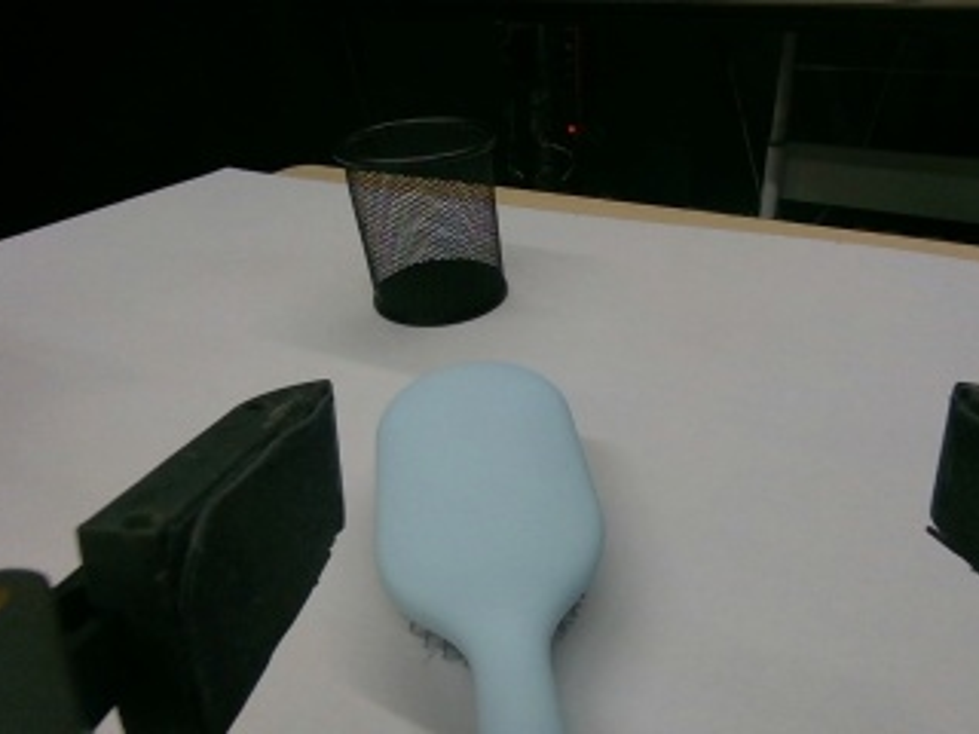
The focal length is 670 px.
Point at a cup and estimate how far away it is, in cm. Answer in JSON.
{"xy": [417, 160], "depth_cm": 33.1}
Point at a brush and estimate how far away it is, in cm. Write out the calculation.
Position in the image: (491, 527)
Edges: (377, 547), (601, 547)
Size in the image = 601 − 377 = 224 px
Actual size ≈ 6.7 cm
Distance from the camera = focal length × actual size / size in the image = 670 × 6.7 / 224 = 20.0 cm
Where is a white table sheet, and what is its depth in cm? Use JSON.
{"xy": [757, 359], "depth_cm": 34.4}
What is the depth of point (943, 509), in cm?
9.0
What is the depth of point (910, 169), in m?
1.580
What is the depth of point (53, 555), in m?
0.243
